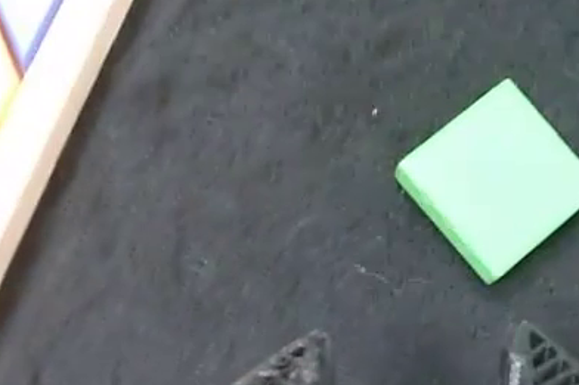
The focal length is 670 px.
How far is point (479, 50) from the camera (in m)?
0.170
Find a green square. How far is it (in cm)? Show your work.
Position in the image: (498, 180)
Opposite edges: (439, 229), (554, 129)
Apparent span = sqrt((554 - 439)^2 + (229 - 129)^2) = 152 px
Real span ≈ 3.7 cm
Depth = focal length * real span / apparent span = 670 * 3.7 / 152 = 16.3 cm
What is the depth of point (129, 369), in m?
0.149
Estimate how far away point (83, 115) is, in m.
0.157
